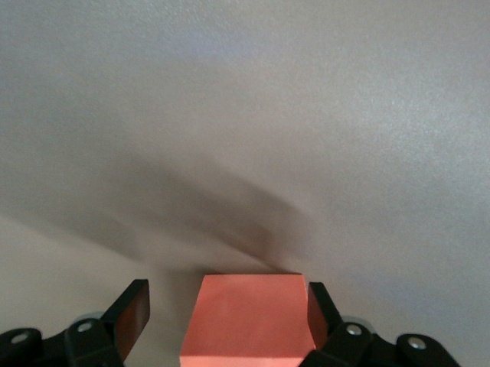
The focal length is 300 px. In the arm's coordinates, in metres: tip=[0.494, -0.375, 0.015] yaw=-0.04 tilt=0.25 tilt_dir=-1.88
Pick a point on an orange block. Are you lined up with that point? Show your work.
Orange block: pixel (253, 320)
Going straight down, the gripper lands at: (228, 298)
Gap right in the image ≈ 0.014 m
Gap up in the image ≈ 0.000 m
Image right, in the arm's axes = (cos(yaw), sin(yaw)) = (cos(-0.04), sin(-0.04)) = (0.999, -0.040)
Image up, in the arm's axes = (-sin(yaw), cos(yaw)) = (0.040, 0.999)
Move = gap right × image right + gap up × image up = 0.014 × (0.999, -0.040) + 0.000 × (0.040, 0.999) = (0.014, -0.001) m
New position = tip + move = (0.494, -0.375) + (0.014, -0.001) = (0.508, -0.376) m
Distance to move = √(0.014² + (-0.001)²) = 0.014 m
Lined up (within 0.02 m)? 0.014 < 0.02, so yes
